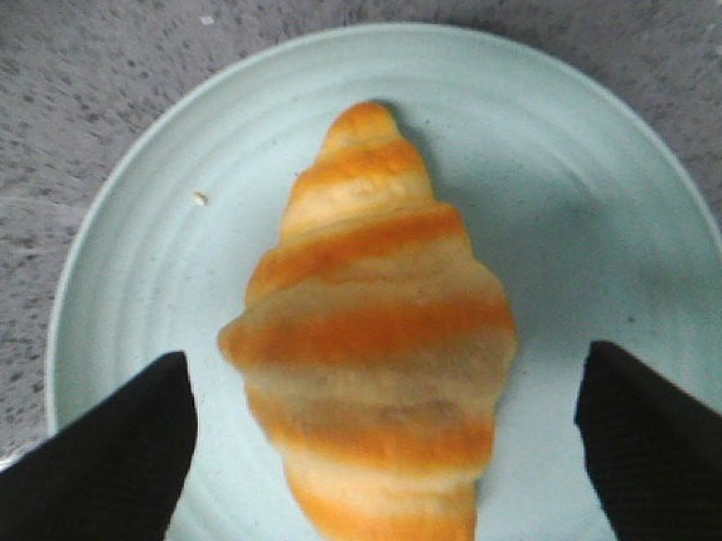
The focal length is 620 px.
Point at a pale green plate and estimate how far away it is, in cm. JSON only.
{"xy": [591, 174], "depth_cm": 20.7}
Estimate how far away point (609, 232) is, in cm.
20.9
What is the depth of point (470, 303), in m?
0.17
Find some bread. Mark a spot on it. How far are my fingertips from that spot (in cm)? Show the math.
Where the fingertips would meet: at (397, 392), depth ≈ 11.7 cm
Bread: at (371, 339), depth ≈ 15.9 cm
Ahead = object depth − fingertip depth = 15.9 − 11.7 = 4.2 cm
Right of the fingertips ≈ -0.7 cm
Down from the fingertips ≈ -0.2 cm
Distance = √(ahead² + right² + down²) = √(4.2² + (-0.7)² + (-0.2)²) = 4.3 cm
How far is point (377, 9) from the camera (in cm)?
21.9
